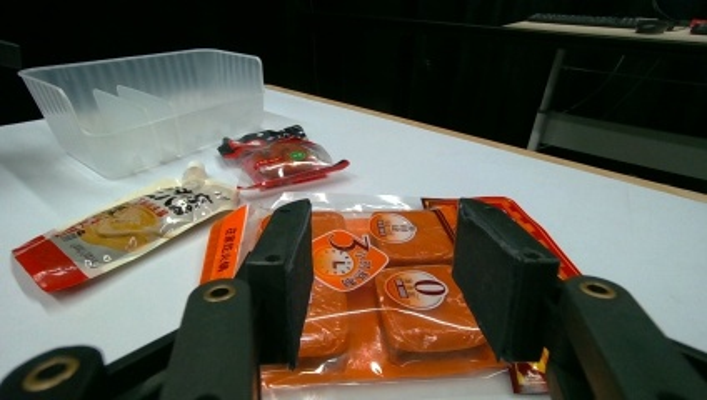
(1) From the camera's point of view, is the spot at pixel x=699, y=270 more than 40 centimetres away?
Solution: No.
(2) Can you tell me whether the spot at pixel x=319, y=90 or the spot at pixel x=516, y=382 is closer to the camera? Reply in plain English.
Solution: That would be the spot at pixel x=516, y=382.
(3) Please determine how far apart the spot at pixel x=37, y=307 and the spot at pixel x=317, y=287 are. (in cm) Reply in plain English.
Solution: Roughly 17.8 centimetres.
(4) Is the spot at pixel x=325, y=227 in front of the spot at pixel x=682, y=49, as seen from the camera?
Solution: Yes.
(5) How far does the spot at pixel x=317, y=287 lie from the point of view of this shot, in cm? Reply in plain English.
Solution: Estimated at 21.7 centimetres.
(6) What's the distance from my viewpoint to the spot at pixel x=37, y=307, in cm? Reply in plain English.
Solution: 22.6 centimetres.
